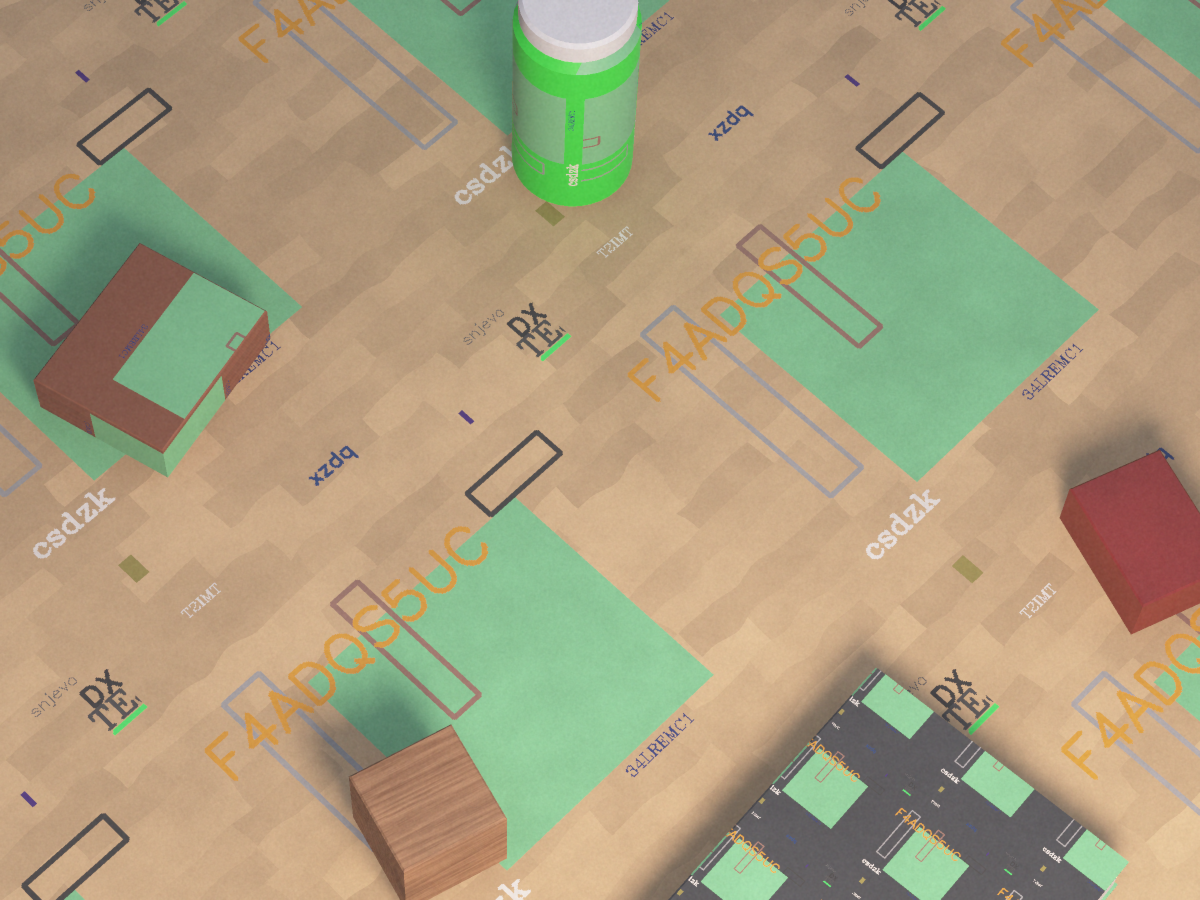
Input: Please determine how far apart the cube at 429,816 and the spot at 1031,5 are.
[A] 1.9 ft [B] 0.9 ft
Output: [A] 1.9 ft
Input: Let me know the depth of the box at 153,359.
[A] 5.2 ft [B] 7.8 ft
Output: [A] 5.2 ft
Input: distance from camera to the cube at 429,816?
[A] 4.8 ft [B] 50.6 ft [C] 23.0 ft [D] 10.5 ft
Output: [A] 4.8 ft
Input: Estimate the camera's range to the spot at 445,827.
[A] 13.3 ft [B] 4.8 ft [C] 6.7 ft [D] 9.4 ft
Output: [B] 4.8 ft
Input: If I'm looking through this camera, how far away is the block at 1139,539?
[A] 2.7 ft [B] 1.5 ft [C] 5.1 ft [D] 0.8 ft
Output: [C] 5.1 ft
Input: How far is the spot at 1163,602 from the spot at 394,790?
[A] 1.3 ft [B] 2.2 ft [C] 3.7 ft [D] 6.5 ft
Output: [A] 1.3 ft
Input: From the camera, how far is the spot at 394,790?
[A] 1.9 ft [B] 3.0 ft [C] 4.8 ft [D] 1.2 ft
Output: [C] 4.8 ft
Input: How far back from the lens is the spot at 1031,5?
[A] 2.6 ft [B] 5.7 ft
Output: [B] 5.7 ft
